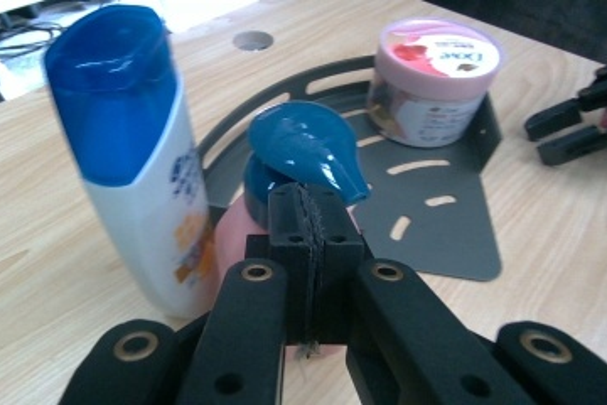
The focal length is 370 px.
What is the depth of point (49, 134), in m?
0.34
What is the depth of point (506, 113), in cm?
35.3
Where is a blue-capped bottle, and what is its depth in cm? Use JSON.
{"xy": [140, 169], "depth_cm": 12.5}
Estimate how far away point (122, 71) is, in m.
0.11
